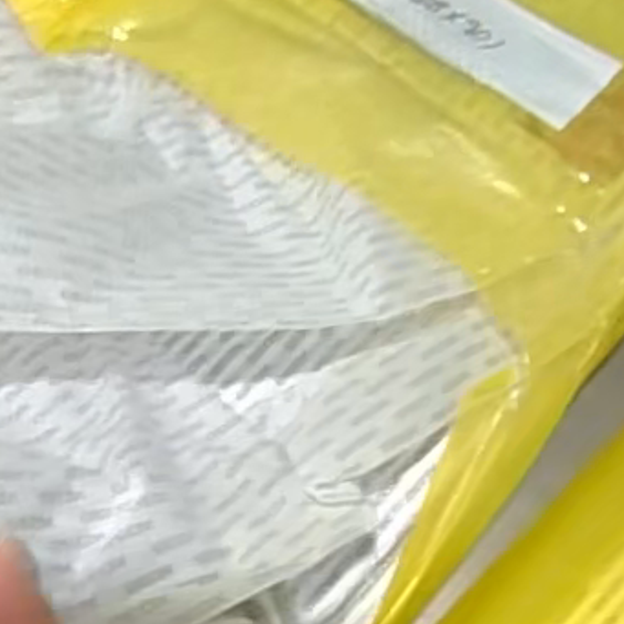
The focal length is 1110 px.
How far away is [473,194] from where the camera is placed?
1.615ft

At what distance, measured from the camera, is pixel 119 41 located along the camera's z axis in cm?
53.3

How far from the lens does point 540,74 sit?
0.52 meters

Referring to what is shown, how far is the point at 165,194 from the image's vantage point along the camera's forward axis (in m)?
0.47

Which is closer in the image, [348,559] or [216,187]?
[348,559]

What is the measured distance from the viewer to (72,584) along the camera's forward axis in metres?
0.33

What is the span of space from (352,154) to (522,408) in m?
0.14

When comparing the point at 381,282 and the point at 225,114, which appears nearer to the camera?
the point at 381,282

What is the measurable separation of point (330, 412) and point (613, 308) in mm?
143

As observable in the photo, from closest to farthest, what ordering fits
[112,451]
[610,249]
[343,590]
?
[112,451], [343,590], [610,249]

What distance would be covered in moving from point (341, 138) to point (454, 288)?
0.312ft

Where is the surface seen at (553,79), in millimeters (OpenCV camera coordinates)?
(113, -109, 522)

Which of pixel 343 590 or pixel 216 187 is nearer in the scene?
pixel 343 590

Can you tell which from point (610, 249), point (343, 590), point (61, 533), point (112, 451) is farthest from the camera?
point (610, 249)

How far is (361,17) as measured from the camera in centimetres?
52.1

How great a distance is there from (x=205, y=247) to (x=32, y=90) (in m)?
0.11

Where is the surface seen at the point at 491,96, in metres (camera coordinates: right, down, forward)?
(0.082, -0.099, 0.508)

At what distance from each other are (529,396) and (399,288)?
8.0 centimetres

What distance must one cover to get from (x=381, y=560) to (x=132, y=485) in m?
0.13

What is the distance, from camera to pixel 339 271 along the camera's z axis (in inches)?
17.96

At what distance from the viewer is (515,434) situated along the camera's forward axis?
480 mm

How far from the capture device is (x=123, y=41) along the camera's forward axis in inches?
21.01

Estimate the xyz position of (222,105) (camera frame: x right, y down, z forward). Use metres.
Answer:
(-0.043, -0.099, 0.524)
